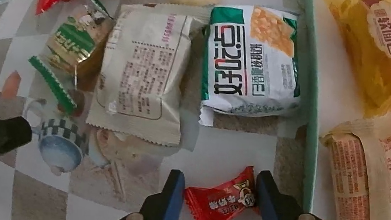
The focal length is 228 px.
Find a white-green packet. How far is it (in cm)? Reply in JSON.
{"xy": [251, 62], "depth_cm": 11.7}
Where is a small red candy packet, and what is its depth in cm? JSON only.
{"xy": [221, 203], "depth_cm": 11.2}
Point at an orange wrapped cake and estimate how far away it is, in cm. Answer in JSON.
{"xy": [373, 181], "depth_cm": 9.1}
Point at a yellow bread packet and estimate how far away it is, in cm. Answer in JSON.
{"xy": [380, 51], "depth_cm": 10.2}
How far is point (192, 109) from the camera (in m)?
0.138
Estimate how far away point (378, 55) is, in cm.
10.4
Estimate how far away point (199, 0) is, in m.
0.129
